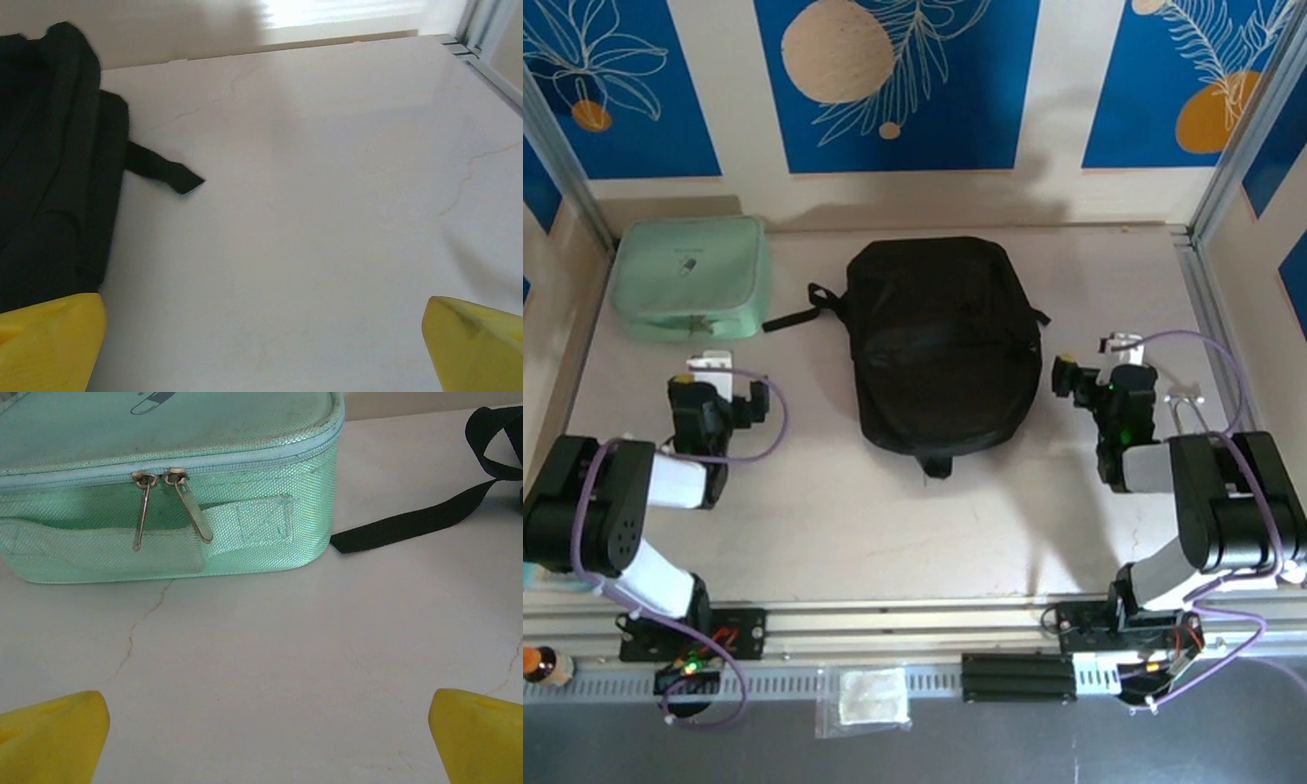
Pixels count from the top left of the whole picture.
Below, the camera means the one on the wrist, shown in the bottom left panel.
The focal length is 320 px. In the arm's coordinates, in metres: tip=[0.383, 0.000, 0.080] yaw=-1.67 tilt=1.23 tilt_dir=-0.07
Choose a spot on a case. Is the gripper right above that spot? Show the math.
Case: pixel (163, 482)
Spot straight below the gripper: (283, 767)
Offset right in the image ≈ -0.050 m
Offset up in the image ≈ 0.112 m
Image right, in the arm's axes = (cos(yaw), sin(yaw)) = (cos(-1.67), sin(-1.67)) = (-0.099, -0.995)
Image up, in the arm's axes = (-sin(yaw), cos(yaw)) = (0.995, -0.099)
Move = offset right * image right + offset up * image up = -0.050 * (-0.099, -0.995) + 0.112 * (0.995, -0.099) = (0.116, 0.039) m
Goal = tip + move = (0.383, 0.000) + (0.116, 0.039) = (0.499, 0.039) m
Distance to move = sqrt(0.116^2 + 0.039^2) = 0.122 m
Lined up (within 0.02 m)? 0.122 >= 0.02, so no
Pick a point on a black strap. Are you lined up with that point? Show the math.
Black strap: pixel (409, 526)
Spot straight below the gripper: (283, 767)
Offset right in the image ≈ 0.099 m
Offset up in the image ≈ 0.154 m
Image right, in the arm's axes = (cos(yaw), sin(yaw)) = (cos(-1.67), sin(-1.67)) = (-0.099, -0.995)
Image up, in the arm's axes = (-sin(yaw), cos(yaw)) = (0.995, -0.099)
Move = offset right * image right + offset up * image up = 0.099 * (-0.099, -0.995) + 0.154 * (0.995, -0.099) = (0.143, -0.114) m
Goal = tip + move = (0.383, 0.000) + (0.143, -0.114) = (0.526, -0.114) m
Distance to move = sqrt(0.143^2 + (-0.114)^2) = 0.183 m
Lined up (within 0.02 m)? 0.183 >= 0.02, so no
